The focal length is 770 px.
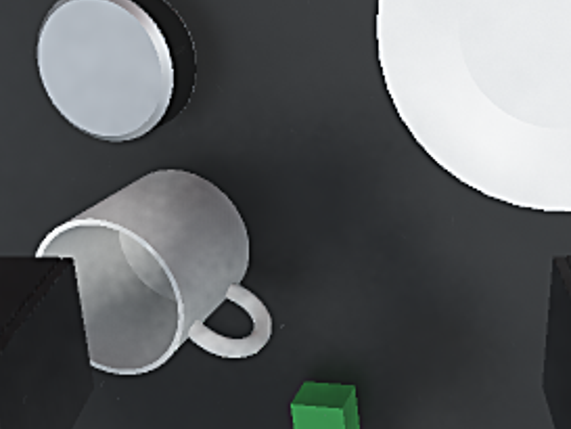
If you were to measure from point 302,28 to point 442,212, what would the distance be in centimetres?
12.7

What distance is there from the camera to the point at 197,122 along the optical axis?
0.461m

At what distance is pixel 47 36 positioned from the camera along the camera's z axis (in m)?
0.436

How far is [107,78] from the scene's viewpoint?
0.431 m

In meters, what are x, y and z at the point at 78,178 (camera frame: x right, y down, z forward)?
(-0.130, -0.023, 0.510)

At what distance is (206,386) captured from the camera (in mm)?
534

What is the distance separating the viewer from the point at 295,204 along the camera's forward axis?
17.98 inches

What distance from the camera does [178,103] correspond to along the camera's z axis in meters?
0.441

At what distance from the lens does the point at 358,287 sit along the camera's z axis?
0.462 metres

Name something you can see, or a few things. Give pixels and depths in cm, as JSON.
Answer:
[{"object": "block", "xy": [325, 417], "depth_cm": 47.5}, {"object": "can", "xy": [116, 61], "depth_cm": 42.6}, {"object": "mug", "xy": [139, 285], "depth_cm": 51.1}]

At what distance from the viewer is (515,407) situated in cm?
45.1

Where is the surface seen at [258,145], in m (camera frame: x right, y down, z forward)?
(-0.016, -0.040, 0.452)
